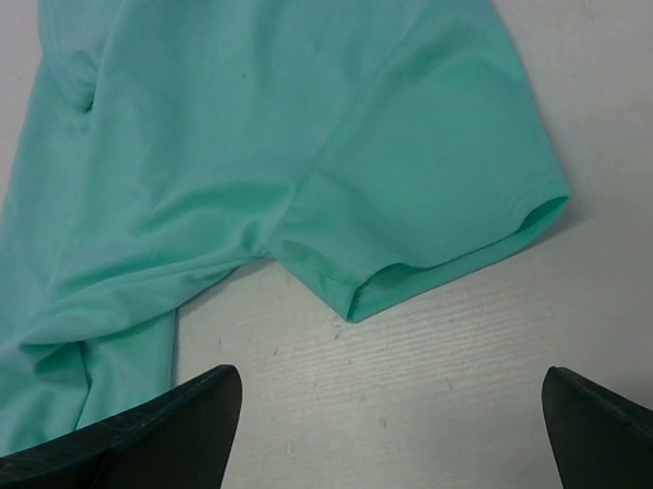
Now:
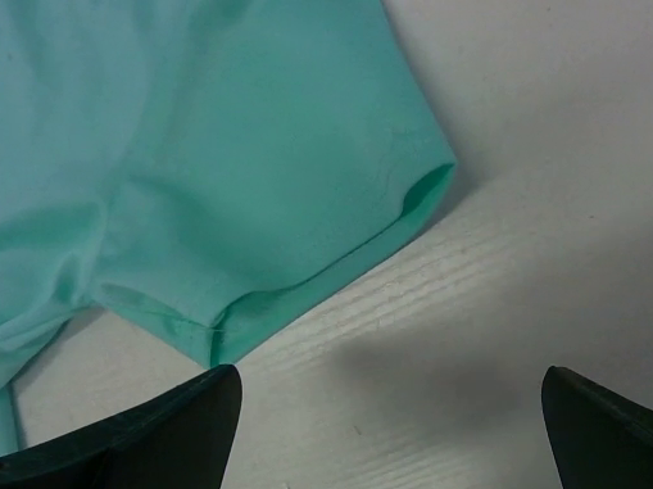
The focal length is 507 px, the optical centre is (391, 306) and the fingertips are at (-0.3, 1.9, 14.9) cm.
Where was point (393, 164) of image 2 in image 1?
[523, 192]
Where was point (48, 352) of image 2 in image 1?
[215, 288]
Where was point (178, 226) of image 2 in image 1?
[349, 210]
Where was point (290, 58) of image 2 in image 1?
[456, 109]
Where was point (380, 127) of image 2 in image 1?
[519, 165]
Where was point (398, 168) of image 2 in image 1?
[526, 195]
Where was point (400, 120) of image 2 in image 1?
[534, 162]
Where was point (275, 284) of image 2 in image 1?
[413, 263]
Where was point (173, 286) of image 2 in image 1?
[341, 250]
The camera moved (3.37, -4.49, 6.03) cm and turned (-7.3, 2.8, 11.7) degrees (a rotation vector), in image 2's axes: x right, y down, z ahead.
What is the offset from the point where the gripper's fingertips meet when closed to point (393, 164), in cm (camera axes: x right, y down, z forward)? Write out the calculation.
In image 1: (523, 192)
Lens distortion: small
Without the rotation = (523, 192) rotated by (7.3, -2.8, -11.7) degrees = (469, 101)
Disparity in x = 469 - 393 = 76 px
Pixels from centre = 469 - 391 = 78 px
Depth = (focal length * move right - pixels from centre * move ahead) / disparity = (507 * 3.37 - 78 * 6.03) / 76 = (1708.59 - 470.34) / 76 = 1238.25 / 76 = 16.3 cm
Right of the camera = (x - centre x) * depth / focal length = (393 - 391) * 16.3 / 507 = 0.1 cm
Down from the camera = (y - centre y) * depth / focal length = (164 - 306) * 16.3 / 507 = -4.6 cm
Offset = (right, down, depth) - fingertips = (0.1, -4.6, 16.3) - (-0.3, 1.9, 14.9) = (0.4, -6.5, 1.4) cm
Between the fingers? no
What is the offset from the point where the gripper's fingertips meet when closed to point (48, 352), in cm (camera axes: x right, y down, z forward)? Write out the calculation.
In image 1: (215, 288)
Lens distortion: small
Without the rotation = (215, 288) rotated by (7.3, -2.8, -11.7) degrees = (179, 262)
Disparity in x = 179 - 48 = 131 px
Pixels from centre = 179 - 391 = -212 px
Depth = (focal length * move right - pixels from centre * move ahead) / disparity = (507 * 3.37 - (-212) * 6.03) / 131 = (1708.59 - (-1278.36)) / 131 = 2986.95 / 131 = 22.8 cm
Right of the camera ≈ -15.7 cm
Down from the camera ≈ 2.1 cm
Offset = (right, down, depth) - fingertips = (-15.7, 2.1, 22.8) - (-0.3, 1.9, 14.9) = (-15.4, 0.2, 7.9) cm
Between the fingers? no
